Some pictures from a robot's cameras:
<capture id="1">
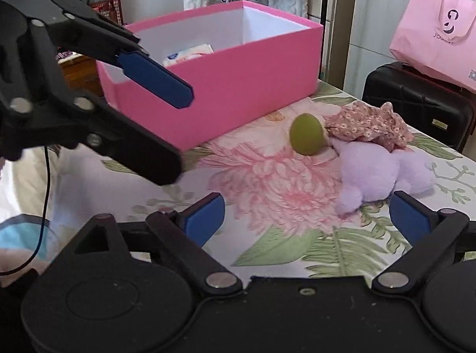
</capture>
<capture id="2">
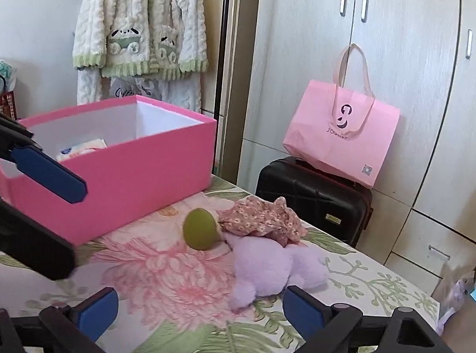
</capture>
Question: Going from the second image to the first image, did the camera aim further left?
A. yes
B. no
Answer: A

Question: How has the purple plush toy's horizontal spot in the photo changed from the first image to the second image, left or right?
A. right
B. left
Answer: B

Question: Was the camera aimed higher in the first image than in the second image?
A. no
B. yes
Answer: A

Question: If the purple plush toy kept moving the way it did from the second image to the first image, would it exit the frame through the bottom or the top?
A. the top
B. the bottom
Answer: A

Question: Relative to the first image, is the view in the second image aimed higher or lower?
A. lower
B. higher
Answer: B

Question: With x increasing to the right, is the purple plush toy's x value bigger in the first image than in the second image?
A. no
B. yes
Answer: B

